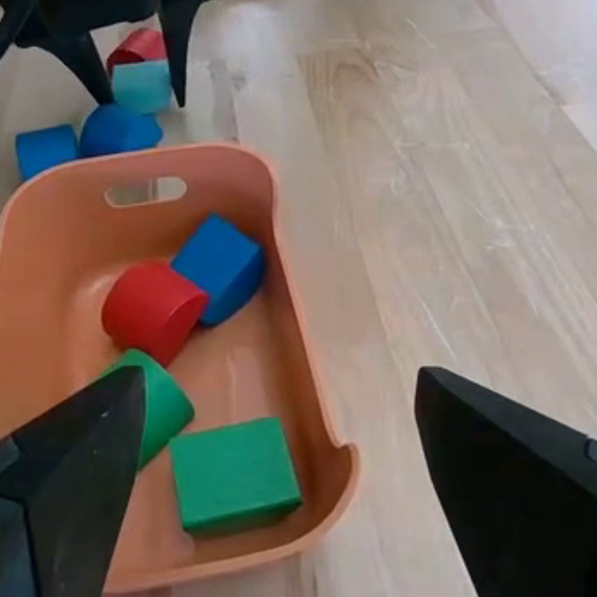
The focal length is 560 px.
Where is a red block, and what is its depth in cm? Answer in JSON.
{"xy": [157, 302], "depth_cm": 21.1}
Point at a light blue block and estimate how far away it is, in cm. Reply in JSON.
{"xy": [142, 80], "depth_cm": 32.7}
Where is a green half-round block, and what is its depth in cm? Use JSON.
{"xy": [168, 409], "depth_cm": 19.9}
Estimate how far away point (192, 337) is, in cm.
23.5
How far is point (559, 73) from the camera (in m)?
0.34
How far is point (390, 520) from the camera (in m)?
0.19
